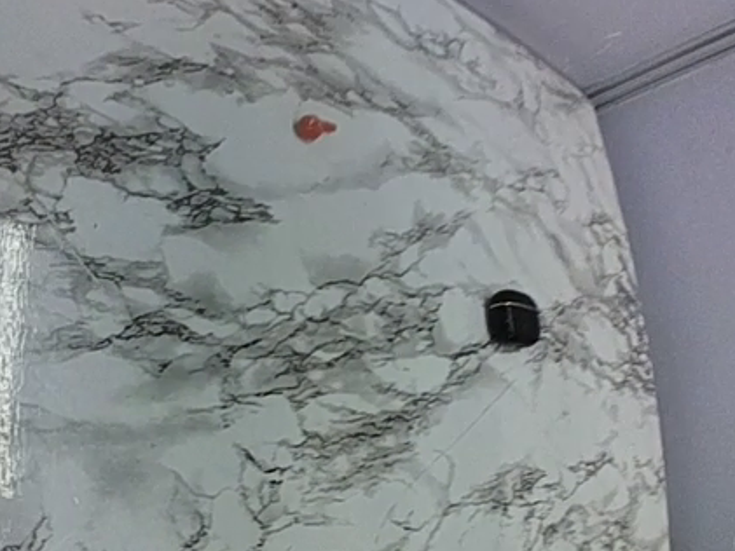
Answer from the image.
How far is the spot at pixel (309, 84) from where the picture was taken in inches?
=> approximately 15.7 inches
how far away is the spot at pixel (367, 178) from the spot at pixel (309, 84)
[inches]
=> approximately 3.1 inches
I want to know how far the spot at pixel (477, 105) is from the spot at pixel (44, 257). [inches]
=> approximately 16.9 inches
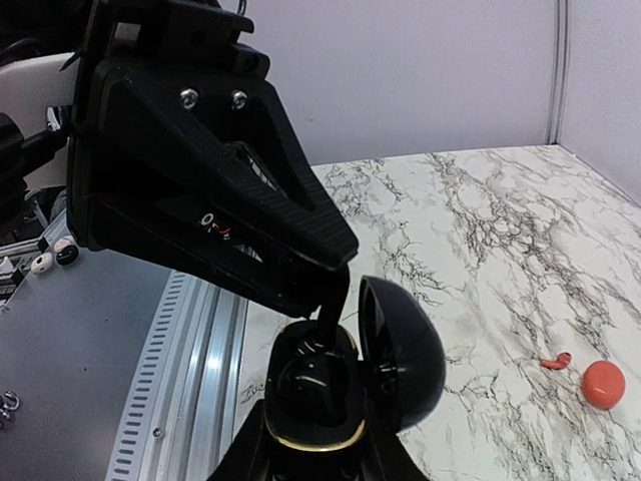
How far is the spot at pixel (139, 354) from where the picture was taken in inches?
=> approximately 14.2 inches
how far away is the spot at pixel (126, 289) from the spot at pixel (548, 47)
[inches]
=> approximately 39.6 inches
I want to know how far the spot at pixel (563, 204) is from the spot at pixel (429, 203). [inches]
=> approximately 9.7 inches
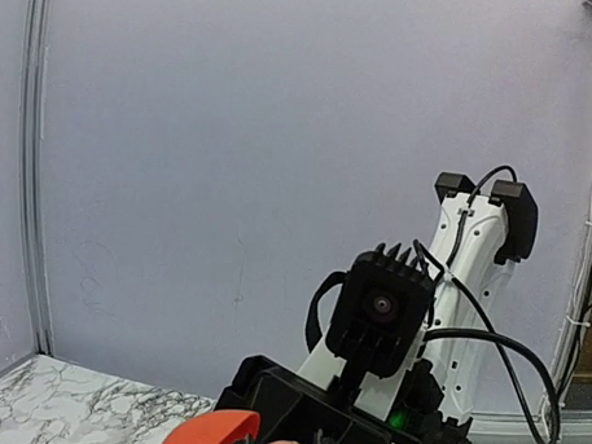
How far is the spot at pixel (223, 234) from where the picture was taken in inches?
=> approximately 28.3 inches
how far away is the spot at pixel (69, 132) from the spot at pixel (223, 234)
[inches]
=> approximately 14.4 inches
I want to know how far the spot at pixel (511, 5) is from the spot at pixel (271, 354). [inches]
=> approximately 27.4 inches
